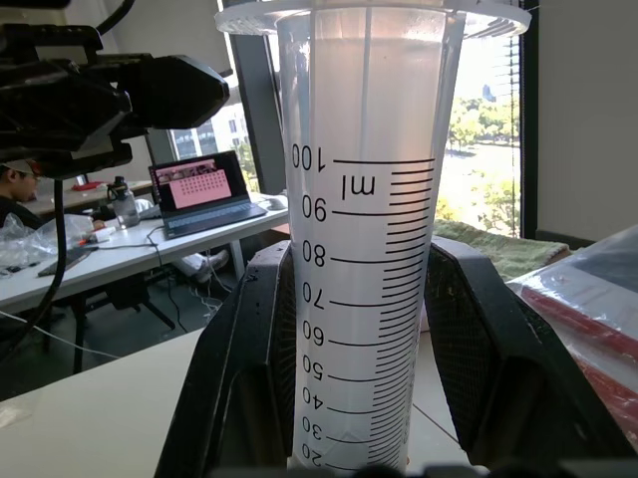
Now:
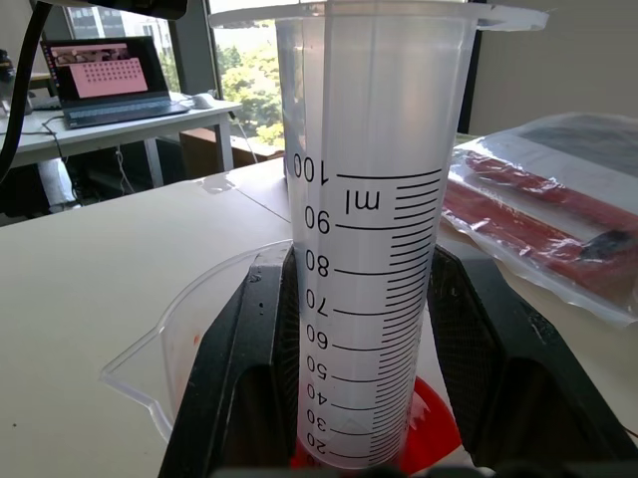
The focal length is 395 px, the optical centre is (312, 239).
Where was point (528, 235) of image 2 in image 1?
hidden
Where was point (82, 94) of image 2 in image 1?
[178, 205]
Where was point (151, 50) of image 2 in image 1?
[234, 161]
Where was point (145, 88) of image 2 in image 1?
[229, 194]
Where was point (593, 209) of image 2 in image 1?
out of view
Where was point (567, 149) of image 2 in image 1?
[629, 284]
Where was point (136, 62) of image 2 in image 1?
[221, 173]
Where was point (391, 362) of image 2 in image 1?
on the gripper
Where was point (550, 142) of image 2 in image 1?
[610, 275]
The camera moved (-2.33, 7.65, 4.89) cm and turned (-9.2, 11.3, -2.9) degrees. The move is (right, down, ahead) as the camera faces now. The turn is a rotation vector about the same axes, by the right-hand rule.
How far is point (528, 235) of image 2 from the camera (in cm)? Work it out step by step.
Match in image 1: hidden, so can't triangulate
Depth ≈ 30.6 cm
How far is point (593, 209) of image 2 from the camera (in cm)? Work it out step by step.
Match in image 1: out of view, so can't triangulate
Depth ≈ 29.2 cm
